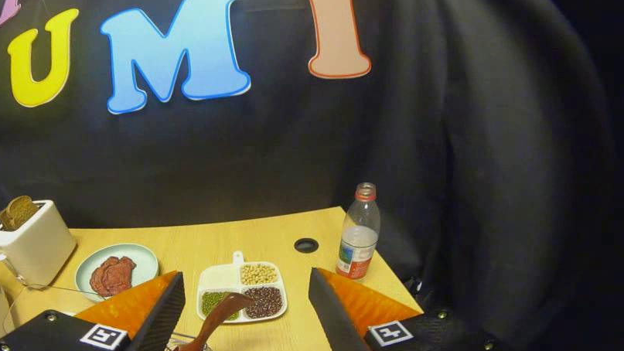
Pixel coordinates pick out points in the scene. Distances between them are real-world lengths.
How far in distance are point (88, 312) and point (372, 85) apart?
2.074ft

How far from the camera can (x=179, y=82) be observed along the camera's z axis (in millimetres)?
435

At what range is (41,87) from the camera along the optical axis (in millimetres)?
302

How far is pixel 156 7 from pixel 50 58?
0.34 metres

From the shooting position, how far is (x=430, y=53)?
50.5 cm

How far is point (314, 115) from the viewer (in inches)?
21.57

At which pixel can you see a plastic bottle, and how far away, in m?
[359,233], 0.363 m

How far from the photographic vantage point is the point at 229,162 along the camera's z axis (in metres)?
0.54

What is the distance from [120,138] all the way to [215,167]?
9.84 inches

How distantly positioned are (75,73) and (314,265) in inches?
29.77

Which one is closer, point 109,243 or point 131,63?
point 131,63

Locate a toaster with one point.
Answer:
[33, 248]

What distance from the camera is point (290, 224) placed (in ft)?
1.98

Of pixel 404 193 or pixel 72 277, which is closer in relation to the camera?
pixel 72 277

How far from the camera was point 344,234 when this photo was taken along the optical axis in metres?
0.38

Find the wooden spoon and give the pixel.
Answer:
(201, 344)

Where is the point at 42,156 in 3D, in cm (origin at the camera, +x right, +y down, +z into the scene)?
(-72.3, -5.6, 36.8)

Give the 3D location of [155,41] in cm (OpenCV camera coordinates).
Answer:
(-31.5, -33.8, 38.2)

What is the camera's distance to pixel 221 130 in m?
0.50
